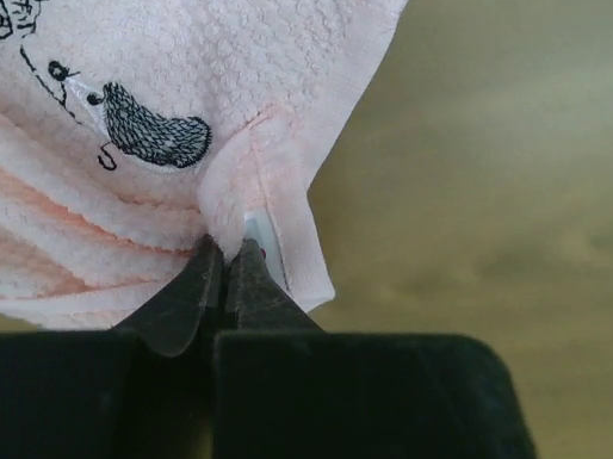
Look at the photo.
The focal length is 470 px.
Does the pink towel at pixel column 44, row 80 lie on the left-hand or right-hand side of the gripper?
Left
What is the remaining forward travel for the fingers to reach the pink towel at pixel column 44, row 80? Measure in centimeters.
2.5 centimetres
